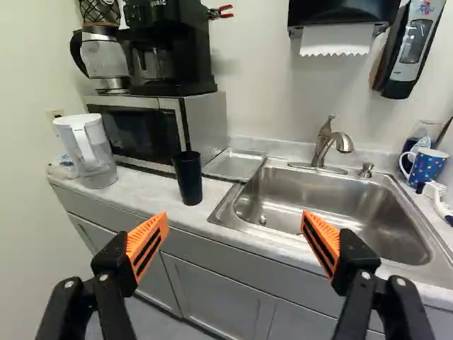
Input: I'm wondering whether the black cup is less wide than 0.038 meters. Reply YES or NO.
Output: NO
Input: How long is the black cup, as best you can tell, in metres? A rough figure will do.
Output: about 0.18 meters
